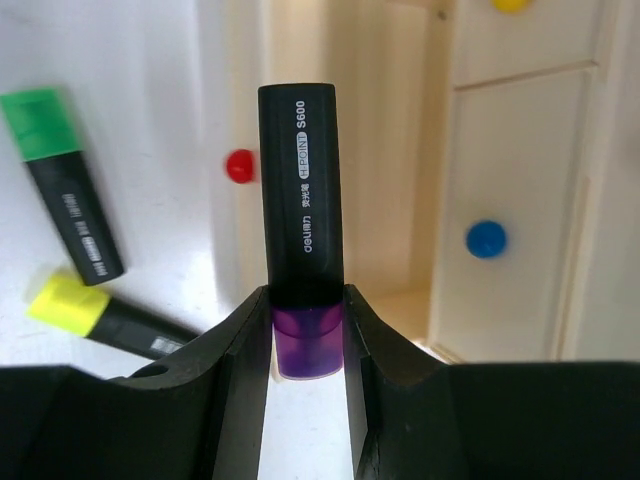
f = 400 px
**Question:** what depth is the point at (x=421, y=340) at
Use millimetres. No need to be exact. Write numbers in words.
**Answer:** two hundred forty-eight millimetres

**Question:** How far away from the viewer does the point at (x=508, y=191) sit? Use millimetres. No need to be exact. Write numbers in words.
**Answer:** one hundred eighty-three millimetres

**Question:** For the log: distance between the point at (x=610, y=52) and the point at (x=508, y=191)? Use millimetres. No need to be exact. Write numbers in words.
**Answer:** sixty-four millimetres

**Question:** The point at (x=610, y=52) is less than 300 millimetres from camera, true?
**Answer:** yes

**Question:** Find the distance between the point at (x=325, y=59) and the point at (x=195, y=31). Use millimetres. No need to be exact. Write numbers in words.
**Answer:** eighty-three millimetres

